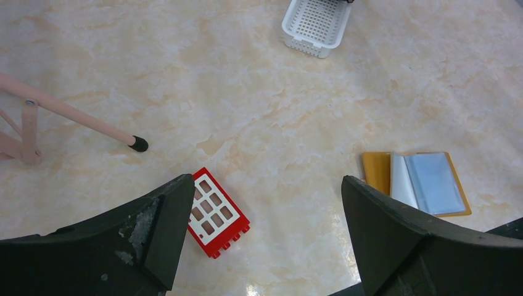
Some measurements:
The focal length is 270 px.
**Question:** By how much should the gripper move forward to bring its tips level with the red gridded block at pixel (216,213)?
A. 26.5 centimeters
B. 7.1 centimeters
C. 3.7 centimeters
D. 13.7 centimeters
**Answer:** B

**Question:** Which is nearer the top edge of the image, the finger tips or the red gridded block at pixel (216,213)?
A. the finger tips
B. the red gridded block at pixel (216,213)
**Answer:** A

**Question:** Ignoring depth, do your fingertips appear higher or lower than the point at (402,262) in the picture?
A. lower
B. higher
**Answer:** B

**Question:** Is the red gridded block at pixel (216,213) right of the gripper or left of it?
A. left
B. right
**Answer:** A

